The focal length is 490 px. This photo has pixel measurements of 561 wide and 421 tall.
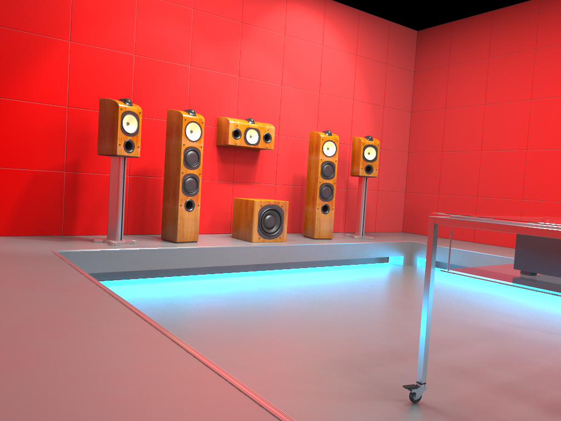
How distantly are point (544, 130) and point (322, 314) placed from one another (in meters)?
3.28

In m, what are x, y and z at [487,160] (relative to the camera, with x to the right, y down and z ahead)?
(2.23, -0.53, 5.21)

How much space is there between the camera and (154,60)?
4.11 meters

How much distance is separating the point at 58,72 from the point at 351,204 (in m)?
3.28

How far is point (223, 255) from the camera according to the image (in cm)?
375

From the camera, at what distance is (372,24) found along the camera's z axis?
5.55 meters

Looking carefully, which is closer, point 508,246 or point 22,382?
point 22,382

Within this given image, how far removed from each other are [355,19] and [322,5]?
0.49 metres

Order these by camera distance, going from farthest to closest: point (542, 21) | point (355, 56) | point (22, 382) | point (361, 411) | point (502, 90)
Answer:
point (355, 56) → point (502, 90) → point (542, 21) → point (361, 411) → point (22, 382)

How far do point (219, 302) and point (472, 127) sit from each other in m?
3.74

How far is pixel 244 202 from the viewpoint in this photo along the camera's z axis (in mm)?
4222

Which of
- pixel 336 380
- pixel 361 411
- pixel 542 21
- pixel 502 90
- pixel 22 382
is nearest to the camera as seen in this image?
pixel 22 382

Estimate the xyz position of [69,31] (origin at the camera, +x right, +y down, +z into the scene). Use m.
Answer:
(-1.62, -1.37, 3.72)

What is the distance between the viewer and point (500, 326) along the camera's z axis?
2.87 metres

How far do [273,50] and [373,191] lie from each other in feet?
6.69

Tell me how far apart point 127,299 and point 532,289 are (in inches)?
89.1

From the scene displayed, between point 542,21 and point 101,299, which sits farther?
point 542,21

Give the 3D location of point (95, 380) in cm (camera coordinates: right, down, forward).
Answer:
(-45, 41, 119)

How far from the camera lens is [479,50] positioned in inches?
209

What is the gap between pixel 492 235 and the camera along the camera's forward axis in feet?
16.9

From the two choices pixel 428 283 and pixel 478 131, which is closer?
pixel 428 283

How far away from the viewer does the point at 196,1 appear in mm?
4297

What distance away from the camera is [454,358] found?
7.41 feet
